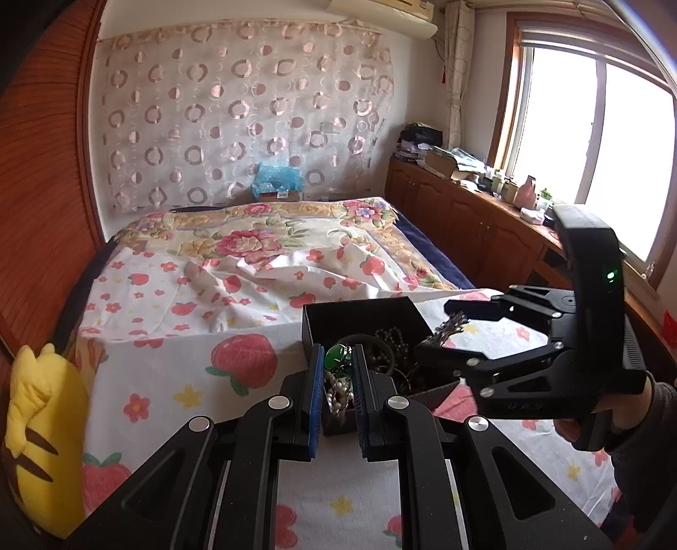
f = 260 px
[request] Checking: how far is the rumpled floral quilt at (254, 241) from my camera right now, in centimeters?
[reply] 102.3cm.
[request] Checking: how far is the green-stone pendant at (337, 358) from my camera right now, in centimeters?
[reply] 12.6cm.
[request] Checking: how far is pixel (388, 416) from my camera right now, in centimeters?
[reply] 7.5cm.
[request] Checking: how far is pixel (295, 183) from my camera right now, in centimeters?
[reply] 183.4cm.
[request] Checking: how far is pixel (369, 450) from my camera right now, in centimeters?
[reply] 6.6cm.
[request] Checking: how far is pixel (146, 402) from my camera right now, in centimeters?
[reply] 19.8cm.
